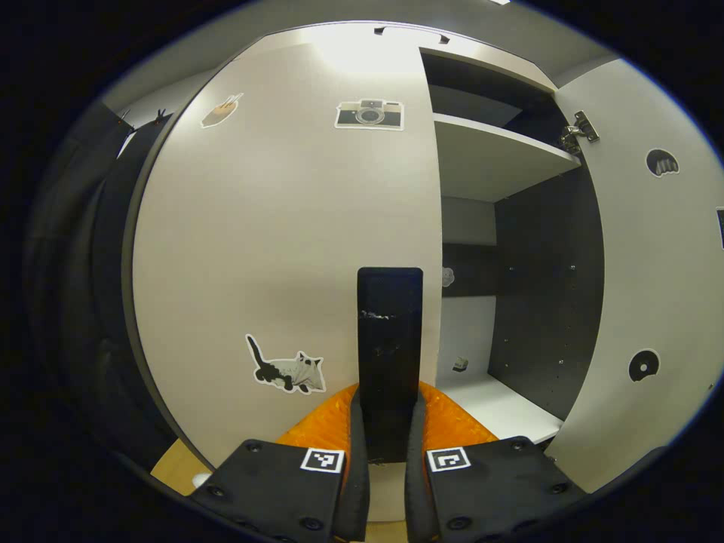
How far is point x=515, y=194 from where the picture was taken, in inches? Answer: It's 14.6 in away.
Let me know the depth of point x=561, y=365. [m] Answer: I'd estimate 0.242 m.
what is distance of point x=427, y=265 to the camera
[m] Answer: Estimated at 0.145 m.
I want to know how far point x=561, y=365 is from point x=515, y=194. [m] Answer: That's roughly 0.356 m.
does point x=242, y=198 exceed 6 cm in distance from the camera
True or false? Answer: true
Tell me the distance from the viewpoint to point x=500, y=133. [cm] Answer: That's 19.4 cm.
